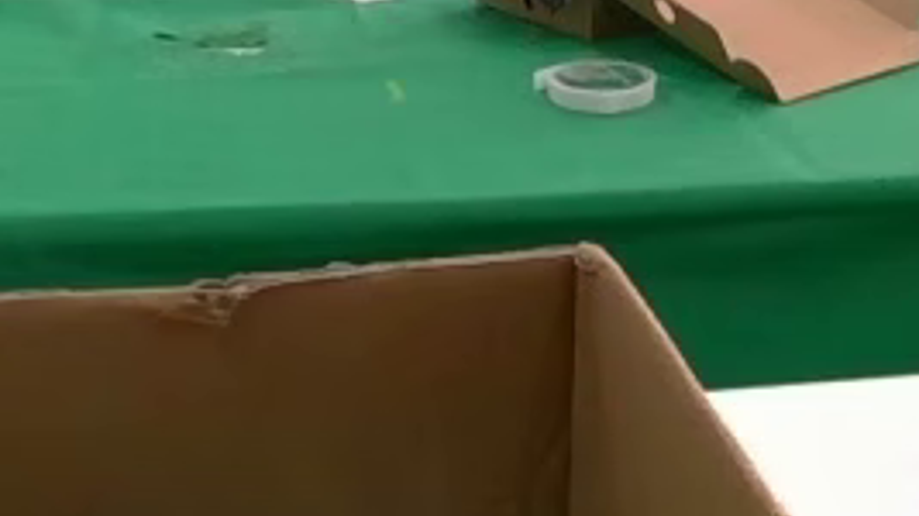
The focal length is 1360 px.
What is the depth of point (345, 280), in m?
0.385
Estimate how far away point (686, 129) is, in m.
0.996
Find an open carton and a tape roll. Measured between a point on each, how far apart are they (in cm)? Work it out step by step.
Open carton: at (765, 12), depth ≈ 115.2 cm
Tape roll: at (597, 87), depth ≈ 108.6 cm
Gap in the image plane ≈ 17.0 cm
Depth gap = 115.2 - 108.6 = 6.6 cm
Straight-line distance = √(gap in the image plane² + depth gap²) = √(17.0² + 6.6²) = 18.2 cm
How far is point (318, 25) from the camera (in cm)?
129.6
